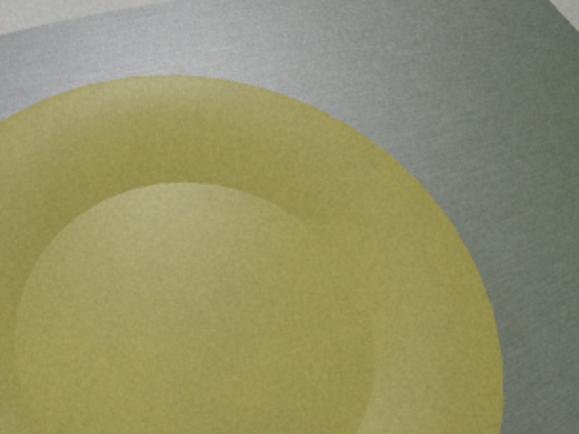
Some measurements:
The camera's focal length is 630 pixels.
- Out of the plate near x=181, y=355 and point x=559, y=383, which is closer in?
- the plate near x=181, y=355
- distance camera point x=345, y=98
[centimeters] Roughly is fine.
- around 26 centimeters
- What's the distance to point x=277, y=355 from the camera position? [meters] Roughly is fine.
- around 0.18 meters
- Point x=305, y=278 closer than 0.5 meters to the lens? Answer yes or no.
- yes
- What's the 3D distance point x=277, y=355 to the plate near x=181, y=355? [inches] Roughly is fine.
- around 1 inch
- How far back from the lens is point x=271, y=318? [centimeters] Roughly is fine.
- around 19 centimeters
